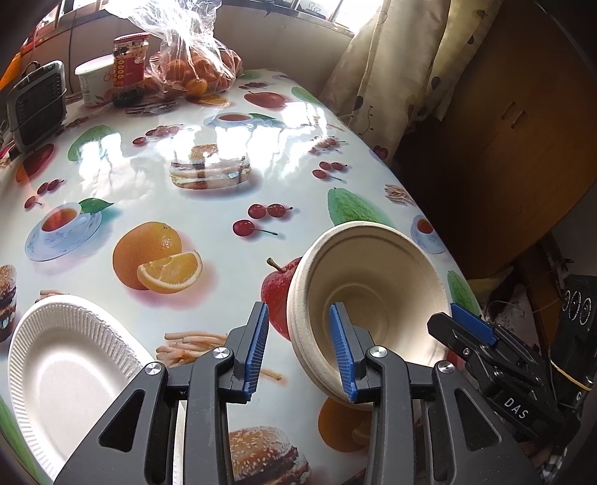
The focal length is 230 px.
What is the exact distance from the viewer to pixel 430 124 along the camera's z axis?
75.5 centimetres

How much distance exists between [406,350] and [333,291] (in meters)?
0.077

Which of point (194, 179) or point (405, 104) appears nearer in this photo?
point (194, 179)

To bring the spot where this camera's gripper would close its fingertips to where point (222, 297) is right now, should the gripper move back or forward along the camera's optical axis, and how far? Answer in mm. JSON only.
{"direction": "forward", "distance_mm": 37}

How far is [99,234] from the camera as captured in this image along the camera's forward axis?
0.489ft

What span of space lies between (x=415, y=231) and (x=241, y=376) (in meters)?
0.293

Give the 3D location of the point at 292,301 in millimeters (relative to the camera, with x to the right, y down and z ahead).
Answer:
(-2, 28, 123)

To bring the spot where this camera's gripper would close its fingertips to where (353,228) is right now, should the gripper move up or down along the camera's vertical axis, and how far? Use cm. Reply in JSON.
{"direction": "up", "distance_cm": 5.0}

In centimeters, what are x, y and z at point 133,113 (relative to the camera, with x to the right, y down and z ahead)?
(-26.1, -21.9, 24.6)

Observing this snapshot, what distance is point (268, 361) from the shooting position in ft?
0.501

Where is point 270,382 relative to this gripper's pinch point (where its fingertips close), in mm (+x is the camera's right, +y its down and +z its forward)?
(-19, 60, 14)

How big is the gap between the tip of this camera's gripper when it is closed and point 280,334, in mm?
48

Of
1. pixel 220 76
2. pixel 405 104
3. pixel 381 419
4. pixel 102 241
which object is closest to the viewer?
pixel 381 419

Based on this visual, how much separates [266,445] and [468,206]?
98.5 cm

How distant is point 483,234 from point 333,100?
75.9 cm

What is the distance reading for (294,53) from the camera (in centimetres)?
50.2

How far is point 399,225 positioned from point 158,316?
11.39 inches

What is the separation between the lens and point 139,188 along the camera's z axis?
188 mm

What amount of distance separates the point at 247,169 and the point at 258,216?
71 millimetres

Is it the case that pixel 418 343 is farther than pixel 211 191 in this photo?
No

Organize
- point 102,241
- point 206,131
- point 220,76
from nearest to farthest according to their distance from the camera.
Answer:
point 102,241 → point 206,131 → point 220,76

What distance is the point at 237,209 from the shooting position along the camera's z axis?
0.705 ft

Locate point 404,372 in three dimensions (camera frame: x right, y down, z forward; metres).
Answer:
(0.036, 0.041, 0.063)

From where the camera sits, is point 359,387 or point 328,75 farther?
point 328,75

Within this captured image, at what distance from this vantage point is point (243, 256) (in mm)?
192

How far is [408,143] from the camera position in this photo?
0.874 metres

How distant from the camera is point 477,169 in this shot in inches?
25.64
